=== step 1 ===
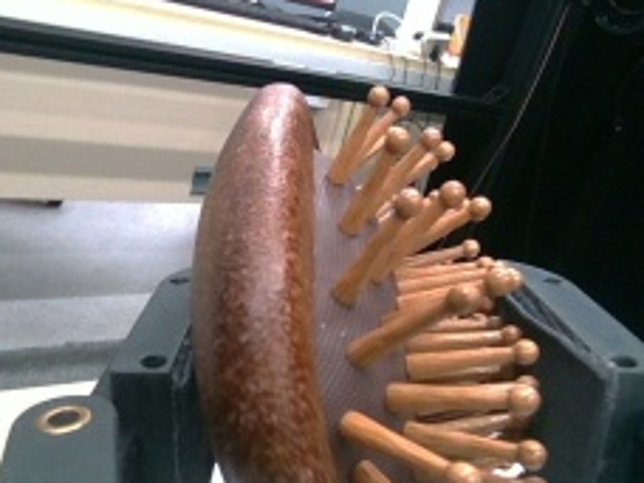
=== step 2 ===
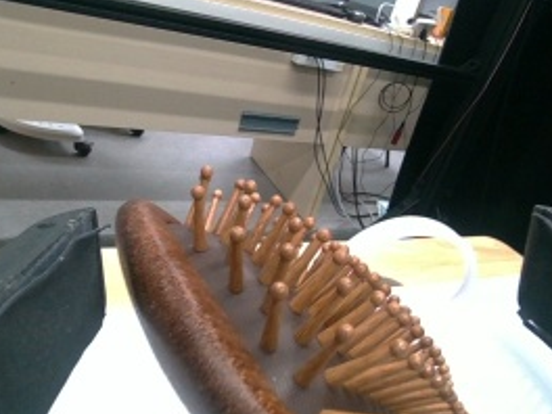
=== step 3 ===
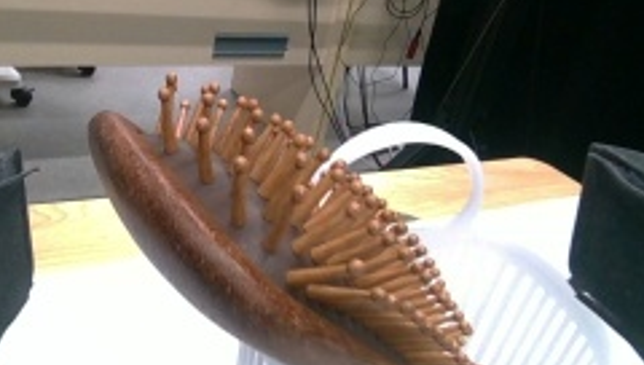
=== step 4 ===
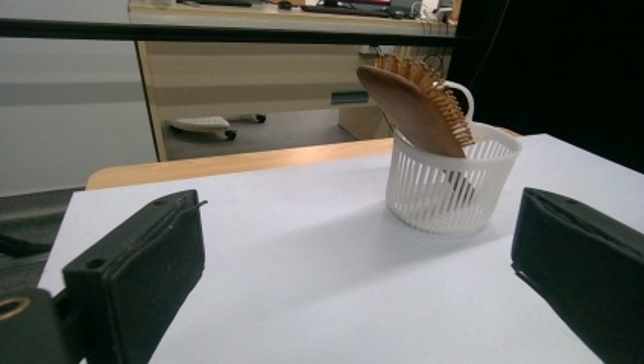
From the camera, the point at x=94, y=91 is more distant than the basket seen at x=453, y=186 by 0.86 m.
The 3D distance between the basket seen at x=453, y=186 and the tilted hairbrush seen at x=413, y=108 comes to 0.10 m.
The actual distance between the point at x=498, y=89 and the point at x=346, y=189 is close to 1.36 m.
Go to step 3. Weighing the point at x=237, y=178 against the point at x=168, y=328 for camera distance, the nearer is the point at x=237, y=178.
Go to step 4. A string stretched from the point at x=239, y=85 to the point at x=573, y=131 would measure 1.39 m.
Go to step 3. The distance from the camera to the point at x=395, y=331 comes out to 0.13 m.
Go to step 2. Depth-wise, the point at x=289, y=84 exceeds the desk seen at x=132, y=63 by 0.21 m.
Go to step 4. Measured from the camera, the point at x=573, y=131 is 1.33 m away.
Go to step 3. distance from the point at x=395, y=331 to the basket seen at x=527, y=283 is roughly 0.15 m
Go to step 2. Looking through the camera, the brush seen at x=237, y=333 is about 0.08 m away.
